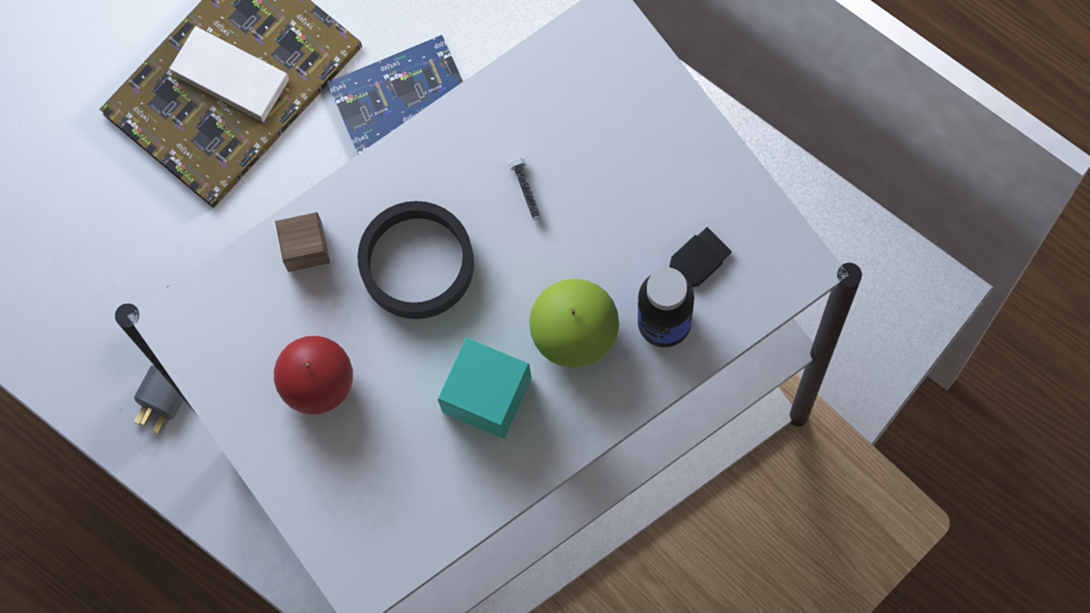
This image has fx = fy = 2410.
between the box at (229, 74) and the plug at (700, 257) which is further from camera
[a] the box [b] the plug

[a]

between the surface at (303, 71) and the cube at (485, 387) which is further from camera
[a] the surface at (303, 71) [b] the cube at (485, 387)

[a]

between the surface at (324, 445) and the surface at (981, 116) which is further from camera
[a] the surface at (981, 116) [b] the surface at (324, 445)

[a]

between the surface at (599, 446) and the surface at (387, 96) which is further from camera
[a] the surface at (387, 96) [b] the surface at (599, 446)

[a]

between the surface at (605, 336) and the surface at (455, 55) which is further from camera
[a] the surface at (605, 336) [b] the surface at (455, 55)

[b]

